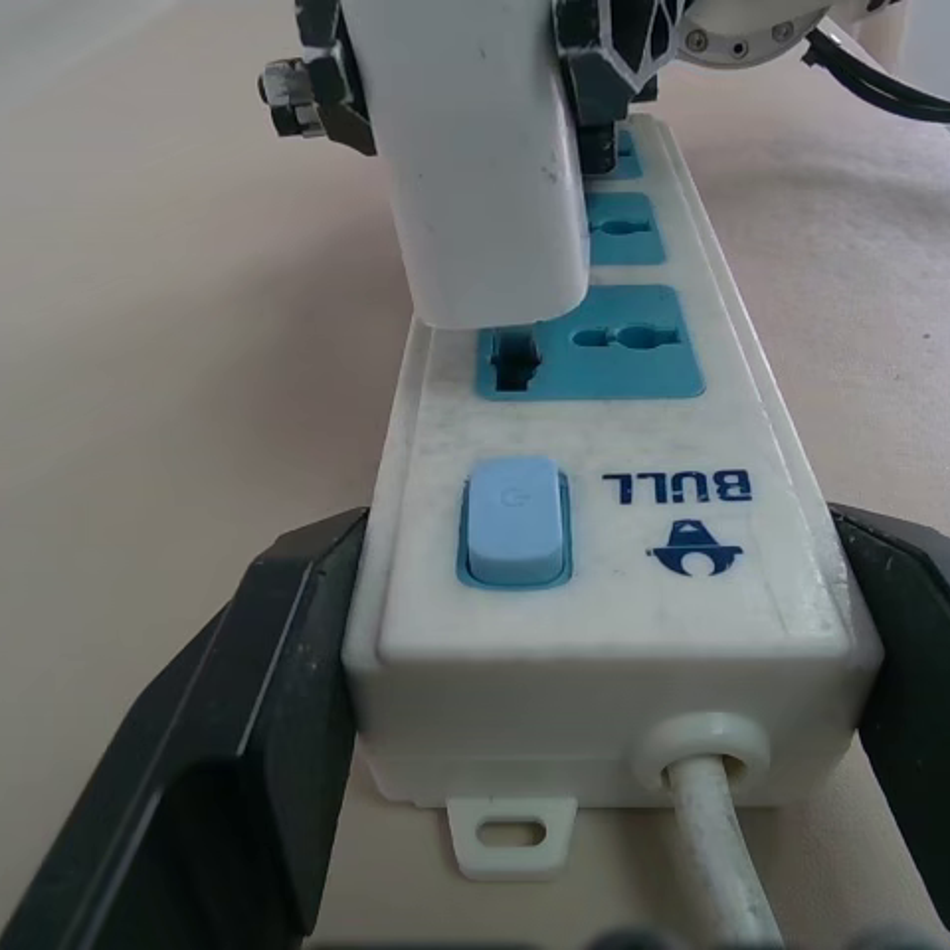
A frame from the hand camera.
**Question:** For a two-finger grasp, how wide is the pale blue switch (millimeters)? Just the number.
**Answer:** 12

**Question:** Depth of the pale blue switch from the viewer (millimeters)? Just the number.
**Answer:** 87

